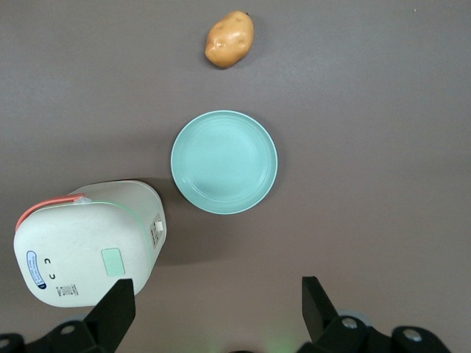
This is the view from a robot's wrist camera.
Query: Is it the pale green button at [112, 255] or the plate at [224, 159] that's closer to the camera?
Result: The pale green button sits closer.
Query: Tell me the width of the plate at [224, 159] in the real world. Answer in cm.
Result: I'd estimate 20.0 centimetres.
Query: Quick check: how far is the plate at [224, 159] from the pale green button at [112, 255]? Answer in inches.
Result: About 10.2 inches, straight-line.
